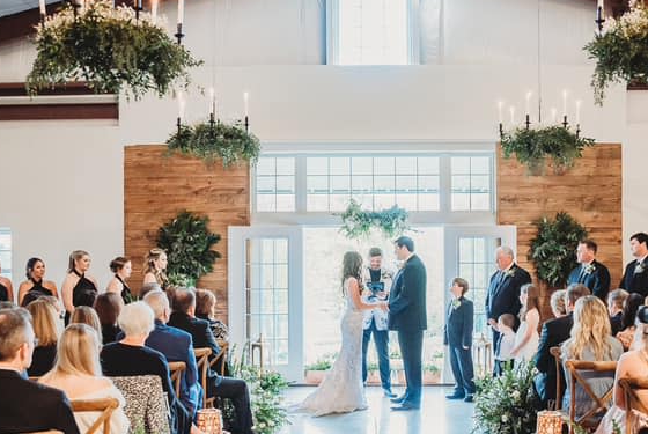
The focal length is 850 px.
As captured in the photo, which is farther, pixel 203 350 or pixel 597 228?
pixel 597 228

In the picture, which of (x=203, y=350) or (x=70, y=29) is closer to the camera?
(x=70, y=29)

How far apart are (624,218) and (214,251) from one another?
536 centimetres

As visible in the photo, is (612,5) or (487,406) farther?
(612,5)

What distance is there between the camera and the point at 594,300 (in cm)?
567

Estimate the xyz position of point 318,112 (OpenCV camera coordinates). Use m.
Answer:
(-0.07, -1.36, 11.33)

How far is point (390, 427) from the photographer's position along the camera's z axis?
7.67 metres

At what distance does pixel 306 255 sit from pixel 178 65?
6.88 meters

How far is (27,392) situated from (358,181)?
27.8ft

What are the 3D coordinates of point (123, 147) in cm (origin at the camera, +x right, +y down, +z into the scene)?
(-266, -91, 1146)

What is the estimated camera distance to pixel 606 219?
11009 millimetres

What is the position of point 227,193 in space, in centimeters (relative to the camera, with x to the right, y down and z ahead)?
(-127, -30, 1134)

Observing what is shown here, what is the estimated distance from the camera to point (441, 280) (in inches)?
503

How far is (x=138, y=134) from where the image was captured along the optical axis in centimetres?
1147

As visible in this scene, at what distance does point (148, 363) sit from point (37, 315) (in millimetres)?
664

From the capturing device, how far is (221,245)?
11285 millimetres

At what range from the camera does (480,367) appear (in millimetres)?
10592

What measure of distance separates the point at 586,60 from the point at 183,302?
7.26 meters

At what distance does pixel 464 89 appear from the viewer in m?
11.3

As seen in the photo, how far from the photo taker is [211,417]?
5.90 m

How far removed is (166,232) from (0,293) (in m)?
2.31

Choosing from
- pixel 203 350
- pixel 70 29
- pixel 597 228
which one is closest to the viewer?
pixel 70 29

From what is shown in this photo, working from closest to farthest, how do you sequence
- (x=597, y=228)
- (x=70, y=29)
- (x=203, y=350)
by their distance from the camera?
(x=70, y=29) < (x=203, y=350) < (x=597, y=228)
